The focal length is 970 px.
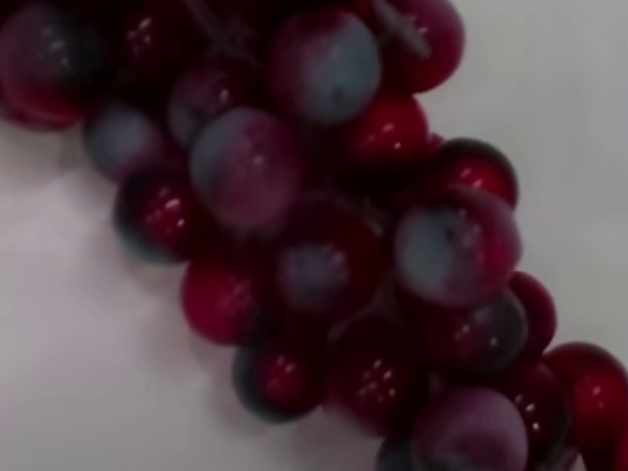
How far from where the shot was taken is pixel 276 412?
16.7cm

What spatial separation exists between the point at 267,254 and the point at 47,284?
0.152 ft

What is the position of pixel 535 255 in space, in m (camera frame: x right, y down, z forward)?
(0.047, 0.004, 0.206)

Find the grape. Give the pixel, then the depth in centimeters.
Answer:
(330, 215), 15.6 centimeters

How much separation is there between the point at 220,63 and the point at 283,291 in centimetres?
4.0

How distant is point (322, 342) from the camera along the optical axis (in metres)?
0.167

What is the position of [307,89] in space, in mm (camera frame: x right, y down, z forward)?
(-1, -22, 146)

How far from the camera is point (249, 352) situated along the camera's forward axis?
16.7 cm

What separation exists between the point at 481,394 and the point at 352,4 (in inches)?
2.69

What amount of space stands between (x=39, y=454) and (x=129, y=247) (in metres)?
0.044

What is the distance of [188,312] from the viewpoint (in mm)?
164

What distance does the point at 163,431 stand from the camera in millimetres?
183

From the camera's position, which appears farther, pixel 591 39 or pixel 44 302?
pixel 591 39

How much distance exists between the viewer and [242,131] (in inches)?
5.83

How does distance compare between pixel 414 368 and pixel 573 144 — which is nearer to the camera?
pixel 414 368

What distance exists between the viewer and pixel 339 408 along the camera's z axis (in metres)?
0.162

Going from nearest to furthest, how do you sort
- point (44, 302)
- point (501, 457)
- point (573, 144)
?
point (501, 457) < point (44, 302) < point (573, 144)

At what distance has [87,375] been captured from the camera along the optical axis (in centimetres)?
18.0
